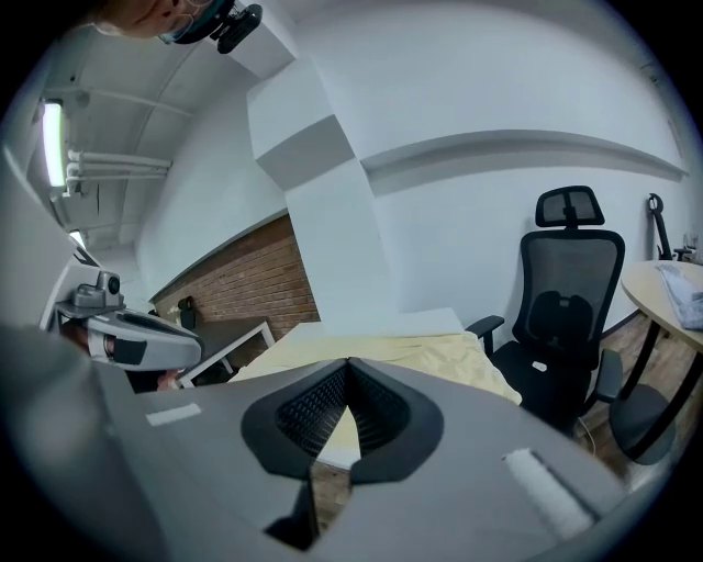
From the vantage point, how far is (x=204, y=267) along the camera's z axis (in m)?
1.458

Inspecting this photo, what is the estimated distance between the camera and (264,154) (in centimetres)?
58.4

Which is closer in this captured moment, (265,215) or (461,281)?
(461,281)

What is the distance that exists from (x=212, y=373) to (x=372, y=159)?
9.758 feet

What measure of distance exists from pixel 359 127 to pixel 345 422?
1.039 meters

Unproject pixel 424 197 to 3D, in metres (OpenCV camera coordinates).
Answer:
(0.377, -0.401, 0.738)

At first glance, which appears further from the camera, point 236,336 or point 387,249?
point 236,336

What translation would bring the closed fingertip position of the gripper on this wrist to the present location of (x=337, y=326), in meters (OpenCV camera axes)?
(-0.047, 0.186, 0.677)

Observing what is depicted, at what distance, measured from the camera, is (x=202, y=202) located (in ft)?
3.486

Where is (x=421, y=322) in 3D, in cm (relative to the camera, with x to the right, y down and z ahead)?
(28.4, 17.6, 60.9)

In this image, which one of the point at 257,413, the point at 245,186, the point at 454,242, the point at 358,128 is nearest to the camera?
the point at 257,413

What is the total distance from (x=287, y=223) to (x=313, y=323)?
65.8 cm

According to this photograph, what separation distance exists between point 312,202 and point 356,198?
21.4 cm

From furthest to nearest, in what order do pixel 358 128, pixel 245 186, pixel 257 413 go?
pixel 245 186
pixel 358 128
pixel 257 413

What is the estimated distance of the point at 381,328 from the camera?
65.3cm

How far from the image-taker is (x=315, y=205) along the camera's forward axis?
0.734 meters

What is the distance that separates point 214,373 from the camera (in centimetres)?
173.4

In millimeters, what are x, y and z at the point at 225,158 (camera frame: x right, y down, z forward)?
(-909, -879, 896)

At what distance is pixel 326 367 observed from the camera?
8.8 cm

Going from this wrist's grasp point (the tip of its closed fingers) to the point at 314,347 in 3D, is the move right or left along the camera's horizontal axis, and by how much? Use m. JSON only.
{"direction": "left", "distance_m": 0.130}

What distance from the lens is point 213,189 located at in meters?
0.992

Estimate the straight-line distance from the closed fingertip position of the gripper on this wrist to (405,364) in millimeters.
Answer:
381

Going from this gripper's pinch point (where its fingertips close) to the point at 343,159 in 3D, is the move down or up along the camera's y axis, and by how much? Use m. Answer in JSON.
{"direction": "up", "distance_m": 0.566}

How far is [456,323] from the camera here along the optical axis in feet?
1.707

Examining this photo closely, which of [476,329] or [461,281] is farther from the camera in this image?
[461,281]

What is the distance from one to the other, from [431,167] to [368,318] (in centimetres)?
81.7

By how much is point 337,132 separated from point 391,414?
794mm
